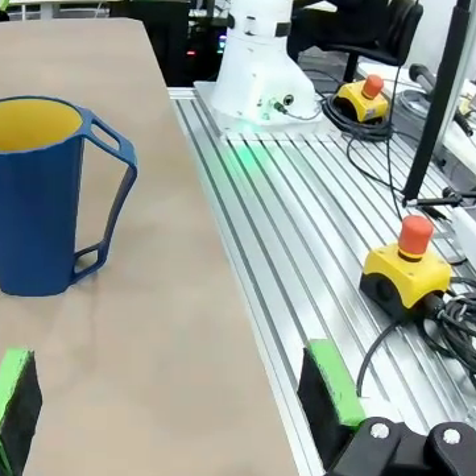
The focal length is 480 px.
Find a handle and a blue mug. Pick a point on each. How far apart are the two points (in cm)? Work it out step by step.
Handle: at (124, 150), depth ~ 28.0 cm
Blue mug: at (4, 157), depth ~ 23.6 cm
Difference in the image plane ~ 5.9 cm
Depth difference = 28.0 - 23.6 = 4.4 cm
Total distance = sqrt(difference in the image plane**2 + depth difference**2) = sqrt(5.9**2 + 4.4**2) = 7.4 cm
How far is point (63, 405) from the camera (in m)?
0.25
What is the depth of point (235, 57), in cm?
80.9
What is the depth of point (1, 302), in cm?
30.5
